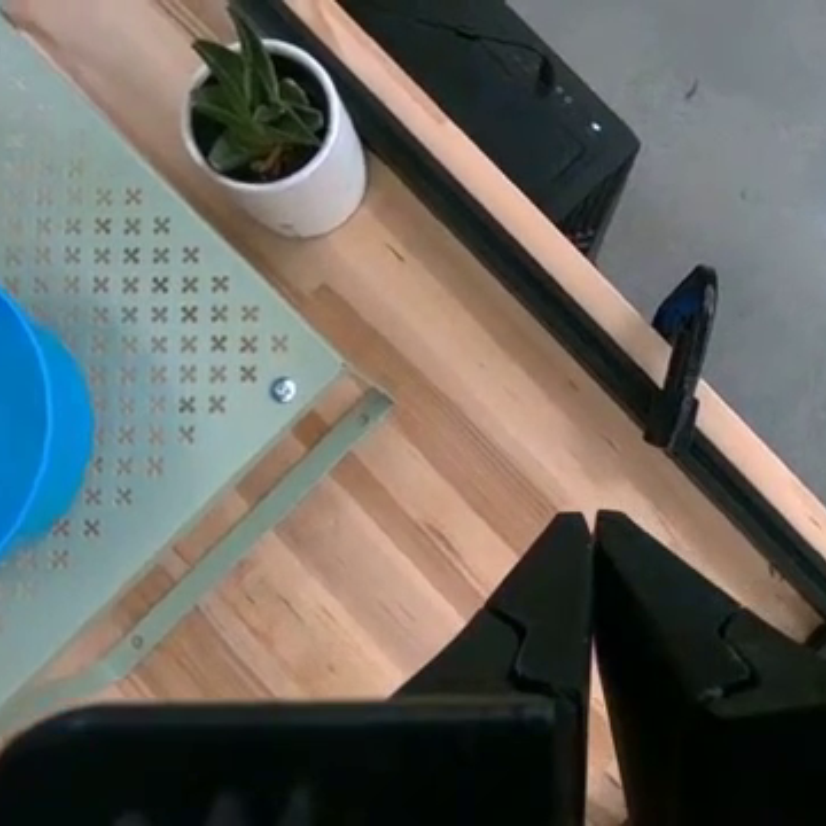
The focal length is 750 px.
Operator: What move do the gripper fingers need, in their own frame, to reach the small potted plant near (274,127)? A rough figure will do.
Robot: Left 13 centimeters / up 6 centimeters / forward 28 centimeters.
